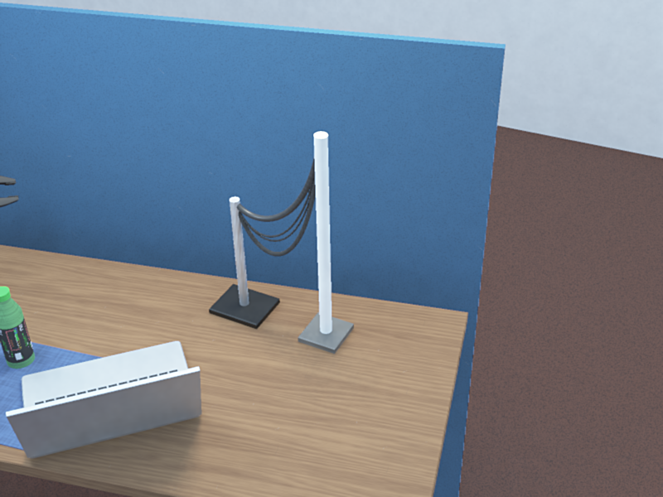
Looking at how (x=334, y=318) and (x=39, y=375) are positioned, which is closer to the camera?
(x=39, y=375)

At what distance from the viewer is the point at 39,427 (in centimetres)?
145.5

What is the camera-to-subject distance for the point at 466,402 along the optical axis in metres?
2.233

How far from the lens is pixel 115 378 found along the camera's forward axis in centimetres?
168.9

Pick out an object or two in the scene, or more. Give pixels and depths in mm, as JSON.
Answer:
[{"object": "laptop", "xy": [106, 404], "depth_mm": 1460}]

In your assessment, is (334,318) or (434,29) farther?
(434,29)

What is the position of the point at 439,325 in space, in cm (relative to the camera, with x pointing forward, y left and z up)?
(181.8, -21.9, -15.5)

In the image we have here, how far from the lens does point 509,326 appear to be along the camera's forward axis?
3.181m

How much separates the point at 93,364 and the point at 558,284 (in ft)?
6.907

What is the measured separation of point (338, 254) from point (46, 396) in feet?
2.376

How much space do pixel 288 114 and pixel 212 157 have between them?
222mm

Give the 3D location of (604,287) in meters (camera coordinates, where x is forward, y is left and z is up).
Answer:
(3.349, -1.018, -0.147)

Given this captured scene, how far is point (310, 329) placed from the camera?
1791 mm

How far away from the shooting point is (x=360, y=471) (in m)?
1.518

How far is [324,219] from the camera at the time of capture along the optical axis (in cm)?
161.9

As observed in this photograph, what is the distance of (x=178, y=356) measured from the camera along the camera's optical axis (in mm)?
1734

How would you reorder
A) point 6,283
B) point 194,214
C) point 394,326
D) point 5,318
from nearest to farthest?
1. point 5,318
2. point 394,326
3. point 6,283
4. point 194,214

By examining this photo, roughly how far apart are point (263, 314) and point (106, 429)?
1.373 ft
